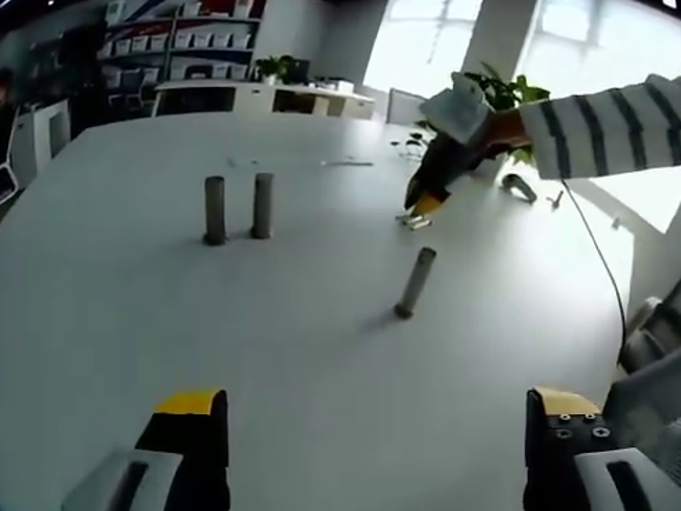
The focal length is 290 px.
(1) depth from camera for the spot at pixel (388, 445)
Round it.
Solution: 15 centimetres.
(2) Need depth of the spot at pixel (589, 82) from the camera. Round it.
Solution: 136 centimetres.
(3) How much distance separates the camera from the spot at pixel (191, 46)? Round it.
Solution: 334 centimetres.
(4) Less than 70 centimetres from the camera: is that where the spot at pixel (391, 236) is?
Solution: Yes.
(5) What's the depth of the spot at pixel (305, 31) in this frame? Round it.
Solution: 408 centimetres.
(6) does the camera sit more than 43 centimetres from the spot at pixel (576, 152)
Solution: No.
